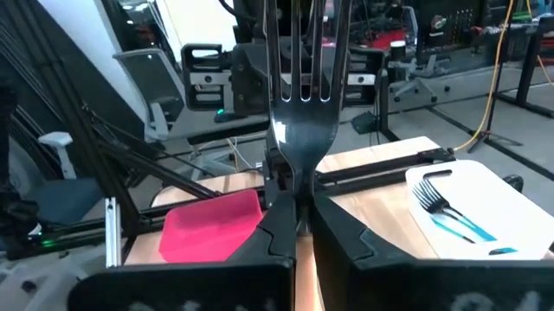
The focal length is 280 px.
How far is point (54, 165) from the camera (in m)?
2.150
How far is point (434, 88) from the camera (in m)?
3.394
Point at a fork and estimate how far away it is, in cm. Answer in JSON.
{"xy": [303, 116], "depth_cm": 10.1}
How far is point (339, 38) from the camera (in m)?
0.093
